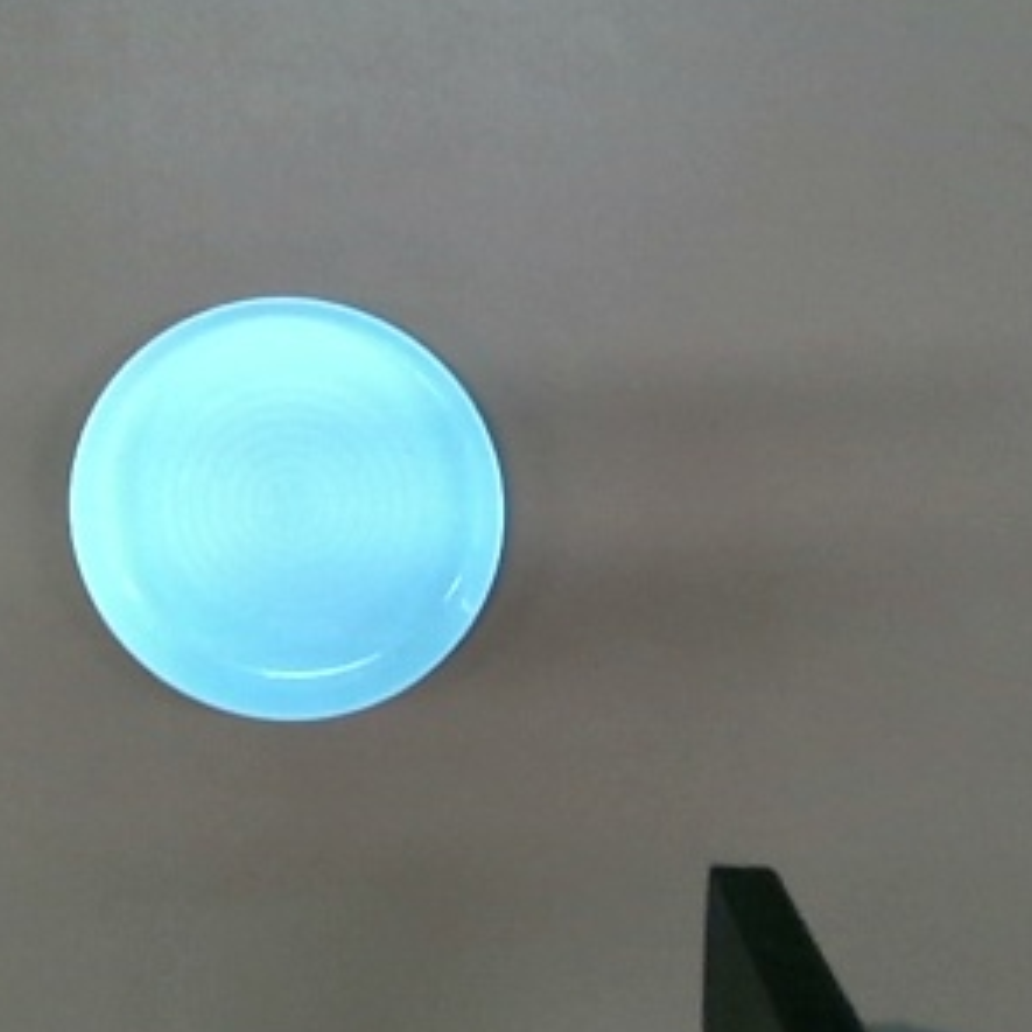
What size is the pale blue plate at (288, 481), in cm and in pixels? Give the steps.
True size ≈ 18.5 cm
Edge pixels: (71, 509), (502, 509)
Size in the image = 502 − 71 = 431 px
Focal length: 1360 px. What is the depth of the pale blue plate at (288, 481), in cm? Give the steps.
Depth = focal length × true size / size in the image = 1360 × 18.5 / 431 = 58.4 cm
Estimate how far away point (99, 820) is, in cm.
62.1
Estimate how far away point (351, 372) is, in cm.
58.0
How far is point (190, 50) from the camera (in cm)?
56.2
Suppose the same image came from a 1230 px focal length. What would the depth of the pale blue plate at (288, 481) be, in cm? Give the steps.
Depth = focal length × true size / size in the image = 1230 × 18.5 / 431 = 52.8 cm
